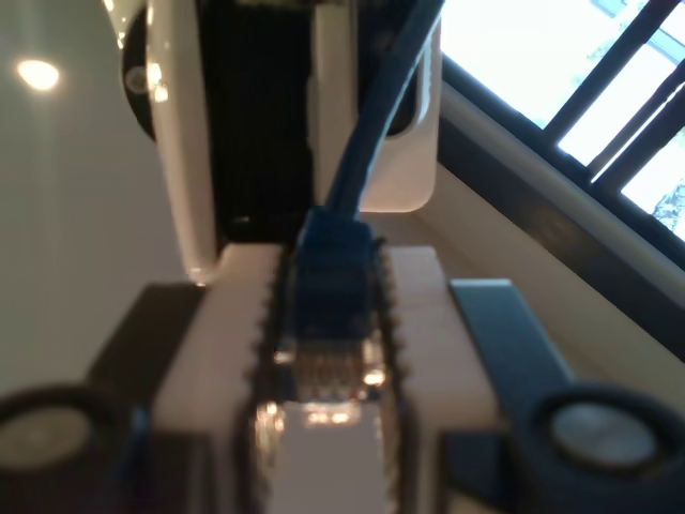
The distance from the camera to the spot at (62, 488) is 0.063 metres.
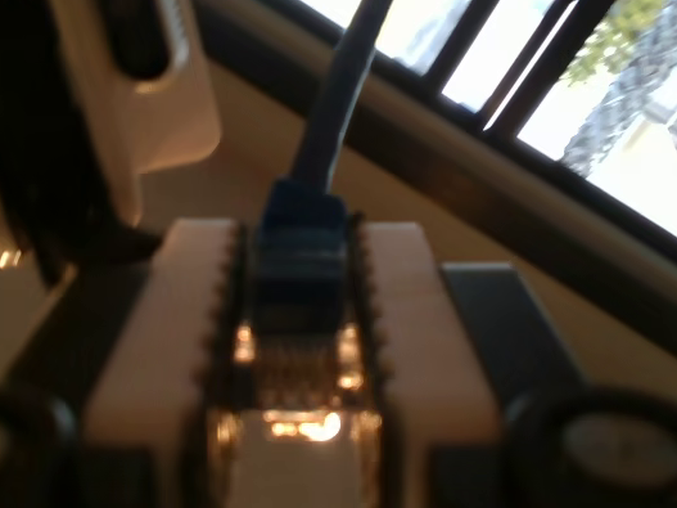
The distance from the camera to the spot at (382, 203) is 2.597 metres.
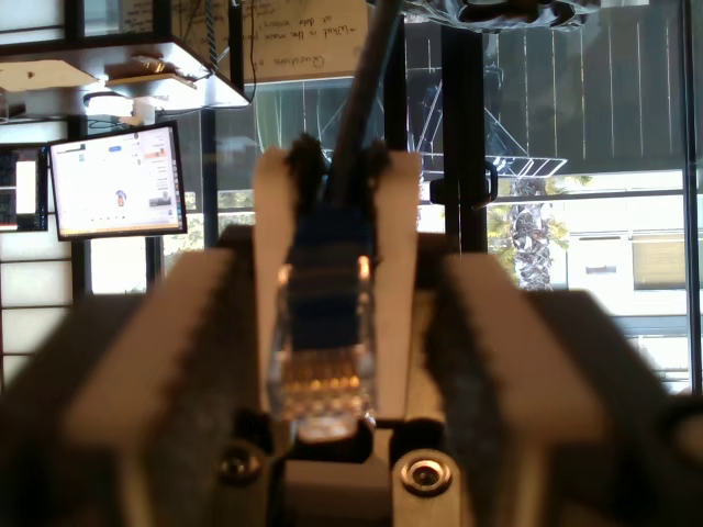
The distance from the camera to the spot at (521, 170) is 2.654 metres.
